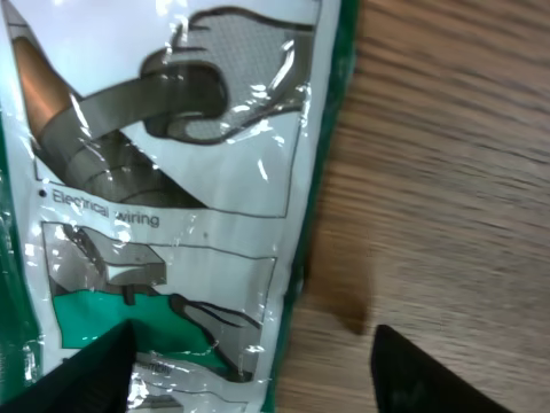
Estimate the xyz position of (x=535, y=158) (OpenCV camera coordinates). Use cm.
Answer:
(5.5, -1.0, 8.1)

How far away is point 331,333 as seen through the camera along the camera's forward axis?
3.93 inches

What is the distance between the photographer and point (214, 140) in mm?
72

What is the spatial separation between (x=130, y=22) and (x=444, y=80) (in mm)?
59

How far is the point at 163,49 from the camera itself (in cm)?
6.5

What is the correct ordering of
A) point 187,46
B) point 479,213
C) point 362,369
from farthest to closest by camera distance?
point 362,369 → point 479,213 → point 187,46

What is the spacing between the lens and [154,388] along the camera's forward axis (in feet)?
0.310

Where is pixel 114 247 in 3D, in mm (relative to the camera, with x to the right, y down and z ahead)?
(-35, 9, 78)

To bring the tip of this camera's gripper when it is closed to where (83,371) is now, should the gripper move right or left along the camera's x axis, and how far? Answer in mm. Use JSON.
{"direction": "left", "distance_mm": 29}

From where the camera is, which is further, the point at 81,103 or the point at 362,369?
the point at 362,369

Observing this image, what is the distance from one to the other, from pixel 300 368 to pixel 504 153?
0.244 feet

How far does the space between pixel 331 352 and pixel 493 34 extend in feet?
0.271

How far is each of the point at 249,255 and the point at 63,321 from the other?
48 mm

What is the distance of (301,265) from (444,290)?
0.120 feet

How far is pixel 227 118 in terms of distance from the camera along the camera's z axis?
7.1 cm

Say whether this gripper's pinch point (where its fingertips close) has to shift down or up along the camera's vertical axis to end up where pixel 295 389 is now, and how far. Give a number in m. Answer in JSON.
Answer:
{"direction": "down", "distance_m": 0.019}

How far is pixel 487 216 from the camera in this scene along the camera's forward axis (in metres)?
0.086

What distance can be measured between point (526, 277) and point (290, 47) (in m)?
0.079

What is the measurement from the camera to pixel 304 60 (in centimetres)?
6.9

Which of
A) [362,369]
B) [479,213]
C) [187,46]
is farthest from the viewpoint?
[362,369]

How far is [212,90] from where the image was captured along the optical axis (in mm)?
68

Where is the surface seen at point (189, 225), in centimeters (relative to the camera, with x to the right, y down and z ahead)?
(-1.8, 0.4, 7.8)

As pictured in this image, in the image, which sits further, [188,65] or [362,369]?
[362,369]

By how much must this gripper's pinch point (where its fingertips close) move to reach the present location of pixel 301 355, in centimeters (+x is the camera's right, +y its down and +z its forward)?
(1.3, 0.6, 0.8)

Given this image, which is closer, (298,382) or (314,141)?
(314,141)

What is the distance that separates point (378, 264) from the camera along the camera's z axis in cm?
9.1

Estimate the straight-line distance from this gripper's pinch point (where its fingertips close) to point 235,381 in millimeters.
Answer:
12
